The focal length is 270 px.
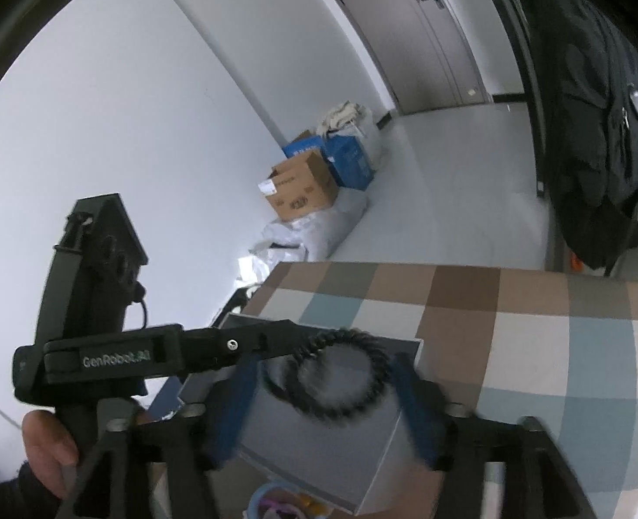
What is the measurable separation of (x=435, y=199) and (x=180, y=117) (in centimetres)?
109.6

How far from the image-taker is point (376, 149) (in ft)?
4.618

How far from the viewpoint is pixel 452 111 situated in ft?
5.584

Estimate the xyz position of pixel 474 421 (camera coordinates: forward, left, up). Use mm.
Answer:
(62, -49, -49)

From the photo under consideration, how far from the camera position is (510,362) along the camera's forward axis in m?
0.139

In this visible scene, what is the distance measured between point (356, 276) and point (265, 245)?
3.111 ft

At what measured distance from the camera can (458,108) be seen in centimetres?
172.3

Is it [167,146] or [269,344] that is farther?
[167,146]

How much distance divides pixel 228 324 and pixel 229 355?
126 mm

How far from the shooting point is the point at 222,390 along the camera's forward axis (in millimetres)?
81

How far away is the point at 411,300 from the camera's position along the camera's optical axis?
0.226 meters

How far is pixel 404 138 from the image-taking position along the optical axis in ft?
5.417

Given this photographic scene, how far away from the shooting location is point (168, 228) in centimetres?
90.6

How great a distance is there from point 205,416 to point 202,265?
3.419 feet

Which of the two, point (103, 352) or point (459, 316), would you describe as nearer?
point (103, 352)

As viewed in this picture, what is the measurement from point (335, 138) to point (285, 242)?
585mm

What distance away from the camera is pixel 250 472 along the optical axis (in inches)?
6.58

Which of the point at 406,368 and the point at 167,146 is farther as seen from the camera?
the point at 167,146

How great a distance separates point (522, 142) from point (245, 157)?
1.396 m

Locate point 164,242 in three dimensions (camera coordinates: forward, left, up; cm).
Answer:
(89.7, 58.1, 7.5)

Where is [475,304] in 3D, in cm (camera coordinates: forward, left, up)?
(18.7, -12.5, -3.4)

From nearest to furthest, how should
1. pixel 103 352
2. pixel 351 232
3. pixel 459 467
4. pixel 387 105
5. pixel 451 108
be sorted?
pixel 459 467
pixel 103 352
pixel 351 232
pixel 451 108
pixel 387 105

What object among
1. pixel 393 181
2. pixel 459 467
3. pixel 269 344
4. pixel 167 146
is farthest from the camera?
pixel 393 181
